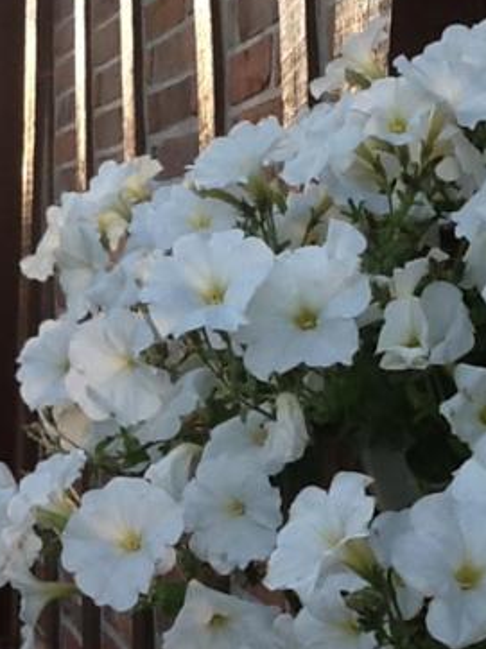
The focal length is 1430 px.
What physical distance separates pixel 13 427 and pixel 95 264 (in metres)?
3.81

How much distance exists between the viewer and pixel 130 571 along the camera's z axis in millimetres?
948

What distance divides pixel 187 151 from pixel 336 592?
1458 mm

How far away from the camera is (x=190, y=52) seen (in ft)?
7.17

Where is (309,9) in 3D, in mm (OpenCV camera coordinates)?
(77, -369, 1699)

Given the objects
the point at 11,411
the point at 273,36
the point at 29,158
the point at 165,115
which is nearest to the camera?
the point at 273,36

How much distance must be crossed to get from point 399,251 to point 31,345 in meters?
0.35

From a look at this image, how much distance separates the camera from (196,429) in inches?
41.3

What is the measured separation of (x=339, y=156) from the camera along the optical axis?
3.23 ft

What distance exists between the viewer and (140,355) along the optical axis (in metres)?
1.05

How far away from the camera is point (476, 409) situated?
878mm

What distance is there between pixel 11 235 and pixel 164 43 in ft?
9.20

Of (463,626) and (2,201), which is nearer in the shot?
(463,626)

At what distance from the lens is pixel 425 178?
976 mm

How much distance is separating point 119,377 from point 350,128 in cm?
24

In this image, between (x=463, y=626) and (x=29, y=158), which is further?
(x=29, y=158)

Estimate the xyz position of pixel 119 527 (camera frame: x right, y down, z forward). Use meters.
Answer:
(-0.08, 0.14, 0.96)

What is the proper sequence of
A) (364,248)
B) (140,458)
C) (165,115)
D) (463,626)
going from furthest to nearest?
(165,115) → (140,458) → (364,248) → (463,626)

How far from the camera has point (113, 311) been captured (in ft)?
3.47

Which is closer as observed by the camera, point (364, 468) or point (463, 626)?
point (463, 626)

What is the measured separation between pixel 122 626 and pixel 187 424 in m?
1.50

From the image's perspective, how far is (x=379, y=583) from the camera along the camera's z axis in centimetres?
82

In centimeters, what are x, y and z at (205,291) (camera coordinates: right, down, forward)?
(-2, -2, 91)
